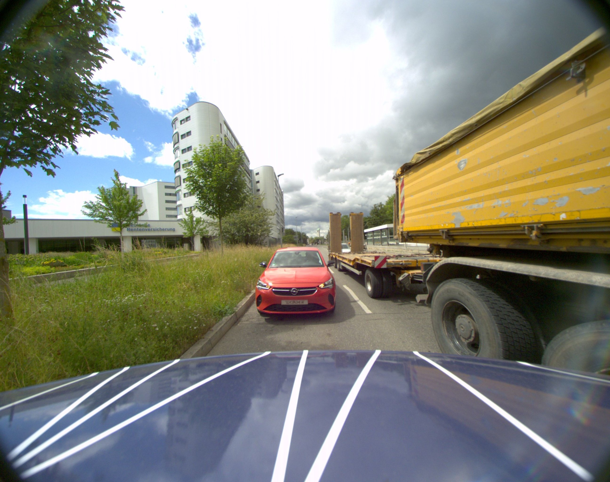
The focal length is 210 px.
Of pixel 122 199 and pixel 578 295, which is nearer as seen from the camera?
pixel 578 295

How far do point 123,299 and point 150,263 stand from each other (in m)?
2.42

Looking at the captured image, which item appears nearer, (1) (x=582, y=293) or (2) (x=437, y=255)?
(1) (x=582, y=293)

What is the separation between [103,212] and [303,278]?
63.4 ft

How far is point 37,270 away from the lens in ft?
33.8

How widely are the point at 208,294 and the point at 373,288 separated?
13.4 feet

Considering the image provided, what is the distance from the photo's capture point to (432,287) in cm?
273

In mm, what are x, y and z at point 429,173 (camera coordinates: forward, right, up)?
(2646, 1518, 863)

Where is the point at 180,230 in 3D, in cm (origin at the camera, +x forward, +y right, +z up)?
(3648, -2142, 220)

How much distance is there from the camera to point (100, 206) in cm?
1535

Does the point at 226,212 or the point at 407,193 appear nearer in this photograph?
the point at 407,193

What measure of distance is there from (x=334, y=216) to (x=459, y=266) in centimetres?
1175

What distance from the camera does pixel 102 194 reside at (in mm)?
15072

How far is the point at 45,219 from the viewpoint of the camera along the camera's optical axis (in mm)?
28483

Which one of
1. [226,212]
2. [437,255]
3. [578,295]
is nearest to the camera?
[578,295]

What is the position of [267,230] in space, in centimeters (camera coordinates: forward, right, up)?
(2162, -390, 126)

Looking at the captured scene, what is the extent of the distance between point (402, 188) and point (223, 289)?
4.49 metres

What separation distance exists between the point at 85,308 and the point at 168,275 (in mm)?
1946

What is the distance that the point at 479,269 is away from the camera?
291 centimetres

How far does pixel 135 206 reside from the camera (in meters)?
16.1

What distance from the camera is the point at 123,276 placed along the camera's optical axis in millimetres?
6278

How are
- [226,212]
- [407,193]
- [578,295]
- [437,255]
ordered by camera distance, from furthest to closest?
[226,212]
[407,193]
[437,255]
[578,295]

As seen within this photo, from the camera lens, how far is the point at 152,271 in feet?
21.3
